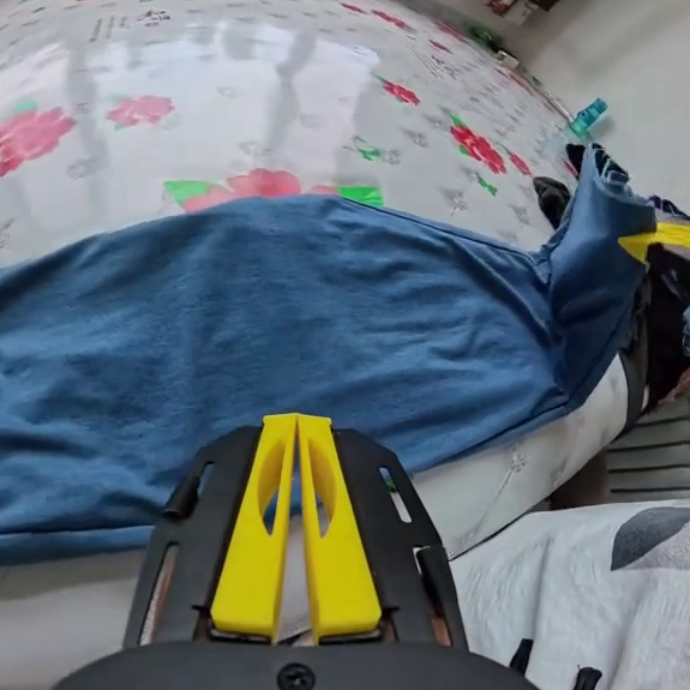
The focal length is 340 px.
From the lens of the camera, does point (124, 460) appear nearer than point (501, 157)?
Yes

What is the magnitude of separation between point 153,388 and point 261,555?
21.3 cm

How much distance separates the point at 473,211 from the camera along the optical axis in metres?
0.534

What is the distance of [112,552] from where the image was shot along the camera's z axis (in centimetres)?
17.3

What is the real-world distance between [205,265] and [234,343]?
75 mm

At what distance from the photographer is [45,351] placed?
0.204 meters

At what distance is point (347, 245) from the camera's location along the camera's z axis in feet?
1.166

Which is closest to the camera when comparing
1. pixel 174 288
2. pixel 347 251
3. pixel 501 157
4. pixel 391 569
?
pixel 391 569

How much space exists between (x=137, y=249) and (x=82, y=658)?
1.167 ft

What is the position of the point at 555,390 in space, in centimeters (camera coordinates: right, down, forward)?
(30.2, 5.1, 43.5)

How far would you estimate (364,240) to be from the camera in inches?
14.51

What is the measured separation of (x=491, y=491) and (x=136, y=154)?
1.911ft

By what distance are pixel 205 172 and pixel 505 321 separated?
41.8 cm

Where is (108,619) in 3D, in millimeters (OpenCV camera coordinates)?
(-185, 207, 160)

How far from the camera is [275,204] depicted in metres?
0.327

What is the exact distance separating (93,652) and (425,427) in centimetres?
37.2

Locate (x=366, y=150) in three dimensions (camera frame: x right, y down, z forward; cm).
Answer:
(3.9, -29.8, 48.4)

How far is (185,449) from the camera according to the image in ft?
0.738

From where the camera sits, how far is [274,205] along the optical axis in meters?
0.325

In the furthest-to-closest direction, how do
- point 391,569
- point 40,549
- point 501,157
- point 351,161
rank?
point 501,157 > point 351,161 > point 40,549 > point 391,569

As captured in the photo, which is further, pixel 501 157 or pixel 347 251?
pixel 501 157

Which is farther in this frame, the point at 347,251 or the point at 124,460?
the point at 347,251

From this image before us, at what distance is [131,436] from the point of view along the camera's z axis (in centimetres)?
21.4
